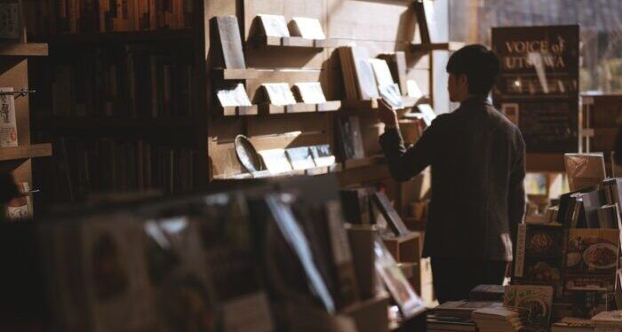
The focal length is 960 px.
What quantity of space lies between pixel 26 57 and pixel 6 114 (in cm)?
38

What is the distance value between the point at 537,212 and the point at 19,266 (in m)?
5.32

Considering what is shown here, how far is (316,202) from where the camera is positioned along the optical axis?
1954mm

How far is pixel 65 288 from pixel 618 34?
7.30 meters

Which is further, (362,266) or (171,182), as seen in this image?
(171,182)

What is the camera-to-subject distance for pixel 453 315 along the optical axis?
343 centimetres

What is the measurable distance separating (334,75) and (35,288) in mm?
4046

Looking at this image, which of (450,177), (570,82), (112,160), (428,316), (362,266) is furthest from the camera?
(570,82)

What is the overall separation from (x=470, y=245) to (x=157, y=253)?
2878 mm

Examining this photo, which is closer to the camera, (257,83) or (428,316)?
(428,316)

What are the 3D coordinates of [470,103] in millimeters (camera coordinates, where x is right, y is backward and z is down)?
(730, -4387, -287)

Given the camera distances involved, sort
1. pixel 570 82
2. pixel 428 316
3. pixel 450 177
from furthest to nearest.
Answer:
pixel 570 82 → pixel 450 177 → pixel 428 316

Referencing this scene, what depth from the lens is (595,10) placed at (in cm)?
797

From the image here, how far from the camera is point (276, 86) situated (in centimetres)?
495

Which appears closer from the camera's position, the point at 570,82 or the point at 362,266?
the point at 362,266

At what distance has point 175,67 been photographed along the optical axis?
486 centimetres

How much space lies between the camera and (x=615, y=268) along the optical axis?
10.8 feet

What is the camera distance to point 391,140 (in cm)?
466

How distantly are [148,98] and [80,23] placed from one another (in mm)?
669

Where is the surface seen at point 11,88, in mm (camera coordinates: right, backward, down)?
(-1287, -4113, -334)

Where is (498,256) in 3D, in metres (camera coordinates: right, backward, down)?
(0.85, -4.32, 0.41)

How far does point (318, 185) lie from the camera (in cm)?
200

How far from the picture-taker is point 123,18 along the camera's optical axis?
5.06 meters
